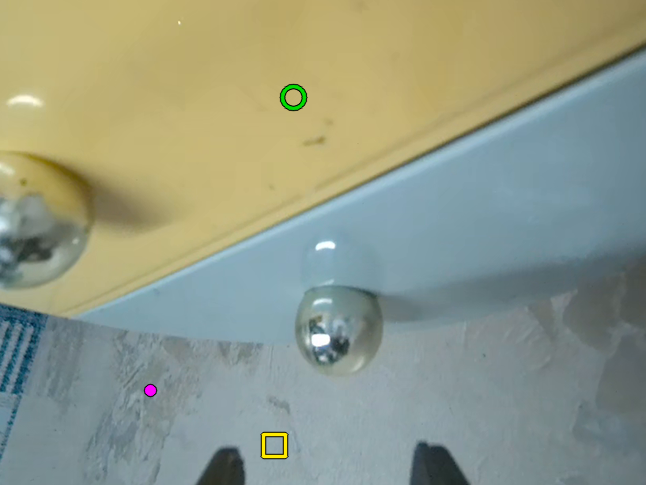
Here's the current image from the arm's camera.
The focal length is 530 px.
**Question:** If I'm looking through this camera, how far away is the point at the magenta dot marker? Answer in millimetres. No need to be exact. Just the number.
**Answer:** 358

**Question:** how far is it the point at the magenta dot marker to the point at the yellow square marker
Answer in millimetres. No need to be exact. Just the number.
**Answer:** 143

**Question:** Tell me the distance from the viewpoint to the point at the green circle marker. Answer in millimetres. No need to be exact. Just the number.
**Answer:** 59

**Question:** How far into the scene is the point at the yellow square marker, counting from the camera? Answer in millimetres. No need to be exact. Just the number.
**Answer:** 246

